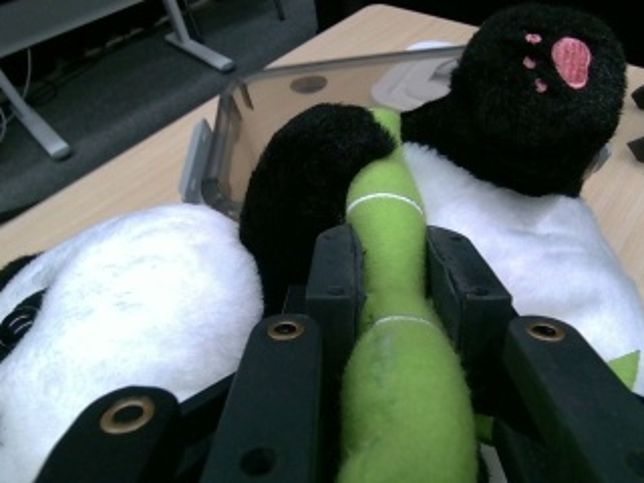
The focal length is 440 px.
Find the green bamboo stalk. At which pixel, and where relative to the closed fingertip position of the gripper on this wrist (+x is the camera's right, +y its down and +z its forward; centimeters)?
(389, 333), offset (-0.6, 0.9, -3.6)

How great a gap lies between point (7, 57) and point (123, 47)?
0.510 metres

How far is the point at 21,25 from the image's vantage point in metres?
1.701

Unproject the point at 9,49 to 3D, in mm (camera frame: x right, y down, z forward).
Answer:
(-1175, -725, 1709)

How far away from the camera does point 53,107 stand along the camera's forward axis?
191.8 cm

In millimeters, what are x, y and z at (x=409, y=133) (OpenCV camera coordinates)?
(32, -39, 157)

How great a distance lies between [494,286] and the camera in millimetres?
78

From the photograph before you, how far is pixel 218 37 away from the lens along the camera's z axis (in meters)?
2.182

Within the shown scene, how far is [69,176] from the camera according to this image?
158.3 cm

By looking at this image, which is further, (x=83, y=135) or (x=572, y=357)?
(x=83, y=135)

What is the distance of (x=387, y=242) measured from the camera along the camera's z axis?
0.100 meters

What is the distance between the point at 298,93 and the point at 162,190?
20.1cm

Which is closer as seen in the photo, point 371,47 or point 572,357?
point 572,357

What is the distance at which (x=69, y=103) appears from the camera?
6.301 ft

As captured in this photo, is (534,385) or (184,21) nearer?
(534,385)

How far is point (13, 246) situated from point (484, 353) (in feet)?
1.624

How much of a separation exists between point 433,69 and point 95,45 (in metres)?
2.352

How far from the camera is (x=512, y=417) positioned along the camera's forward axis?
69 mm
